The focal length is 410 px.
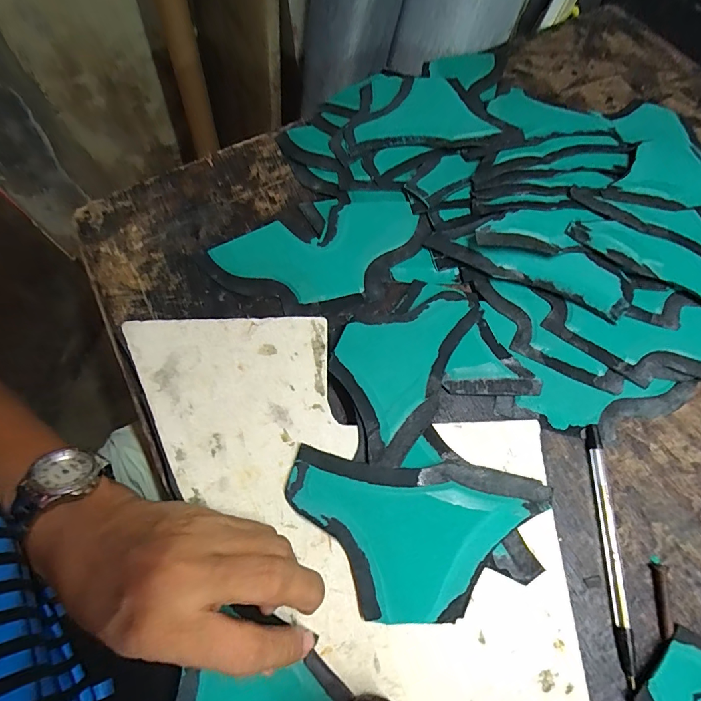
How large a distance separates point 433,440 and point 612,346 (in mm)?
154

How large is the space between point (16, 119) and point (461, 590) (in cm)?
94.6

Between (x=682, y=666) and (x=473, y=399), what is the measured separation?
0.590 ft

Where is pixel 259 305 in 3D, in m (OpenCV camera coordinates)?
(-0.072, -0.035, 0.324)

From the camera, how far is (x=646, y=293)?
0.307 meters

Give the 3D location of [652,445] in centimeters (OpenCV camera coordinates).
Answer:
(20.5, 6.4, 27.9)

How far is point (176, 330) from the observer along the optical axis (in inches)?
11.35

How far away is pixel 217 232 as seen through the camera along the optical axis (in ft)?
1.130

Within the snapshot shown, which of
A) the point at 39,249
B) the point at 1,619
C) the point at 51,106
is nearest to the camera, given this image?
the point at 1,619

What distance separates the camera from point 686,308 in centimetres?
30.7

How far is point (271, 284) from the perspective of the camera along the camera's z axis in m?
0.327

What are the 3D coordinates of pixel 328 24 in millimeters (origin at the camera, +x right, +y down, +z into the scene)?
(-24, -362, 456)

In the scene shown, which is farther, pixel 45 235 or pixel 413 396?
pixel 45 235

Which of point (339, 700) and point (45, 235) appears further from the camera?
point (45, 235)

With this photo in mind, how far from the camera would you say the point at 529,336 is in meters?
0.303

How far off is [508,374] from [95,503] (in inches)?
10.47

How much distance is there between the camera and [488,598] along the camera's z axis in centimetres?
22.6

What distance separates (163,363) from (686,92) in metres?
0.545

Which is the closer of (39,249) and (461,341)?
(461,341)

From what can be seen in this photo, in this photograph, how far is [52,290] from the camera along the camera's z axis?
95.8 centimetres

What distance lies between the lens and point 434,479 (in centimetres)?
23.9

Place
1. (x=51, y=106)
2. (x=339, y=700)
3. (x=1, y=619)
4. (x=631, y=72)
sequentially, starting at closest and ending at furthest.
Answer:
(x=1, y=619)
(x=339, y=700)
(x=631, y=72)
(x=51, y=106)

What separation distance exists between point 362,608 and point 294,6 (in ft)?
2.051
